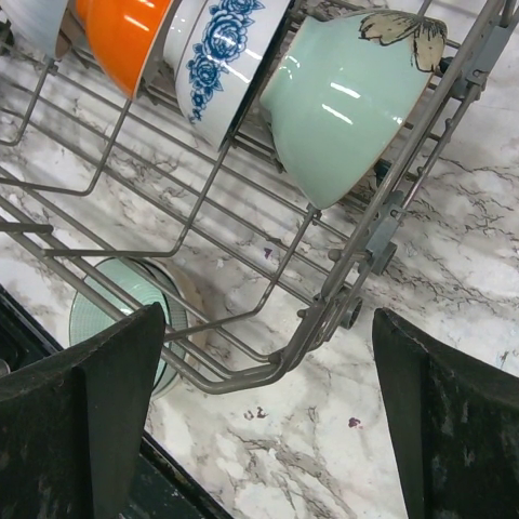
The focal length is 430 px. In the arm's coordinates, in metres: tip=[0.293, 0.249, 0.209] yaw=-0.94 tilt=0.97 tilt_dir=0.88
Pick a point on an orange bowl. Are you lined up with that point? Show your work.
Orange bowl: at (121, 27)
Where the gripper would land if lowered straight down: (301, 311)
Error right in the picture ~ -0.123 m
Error up in the picture ~ 0.177 m
Picture right, in the arm's axes = (cos(yaw), sin(yaw)) = (cos(-0.94), sin(-0.94)) = (0.590, -0.808)
Picture up, in the arm's axes = (-sin(yaw), cos(yaw)) = (0.808, 0.590)
Move = error right * picture right + error up * picture up = -0.123 * (0.590, -0.808) + 0.177 * (0.808, 0.590) = (0.070, 0.204) m
Target = tip + move = (0.293, 0.249) + (0.070, 0.204) = (0.363, 0.453) m
Distance to move = sqrt(0.070**2 + 0.204**2) = 0.216 m
Lined up (within 0.02 m)? 0.216 >= 0.02, so no
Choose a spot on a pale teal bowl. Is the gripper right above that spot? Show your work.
Pale teal bowl: at (351, 76)
Where the gripper would land if lowered straight down: (301, 311)
Error right in the picture ~ 0.023 m
Error up in the picture ~ 0.110 m
Picture right, in the arm's axes = (cos(yaw), sin(yaw)) = (cos(-0.94), sin(-0.94)) = (0.590, -0.808)
Picture up, in the arm's axes = (-sin(yaw), cos(yaw)) = (0.808, 0.590)
Move = error right * picture right + error up * picture up = 0.023 * (0.590, -0.808) + 0.110 * (0.808, 0.590) = (0.102, 0.046) m
Target = tip + move = (0.293, 0.249) + (0.102, 0.046) = (0.395, 0.295) m
Distance to move = sqrt(0.102**2 + 0.046**2) = 0.112 m
Lined up (within 0.02 m)? 0.112 >= 0.02, so no
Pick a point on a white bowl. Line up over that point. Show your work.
White bowl: at (231, 35)
Where the gripper would land if lowered straight down: (301, 311)
Error right in the picture ~ -0.041 m
Error up in the picture ~ 0.146 m
Picture right, in the arm's axes = (cos(yaw), sin(yaw)) = (cos(-0.94), sin(-0.94)) = (0.590, -0.808)
Picture up, in the arm's axes = (-sin(yaw), cos(yaw)) = (0.808, 0.590)
Move = error right * picture right + error up * picture up = -0.041 * (0.590, -0.808) + 0.146 * (0.808, 0.590) = (0.094, 0.119) m
Target = tip + move = (0.293, 0.249) + (0.094, 0.119) = (0.387, 0.368) m
Distance to move = sqrt(0.094**2 + 0.119**2) = 0.152 m
Lined up already (within 0.02 m)? 0.152 >= 0.02, so no
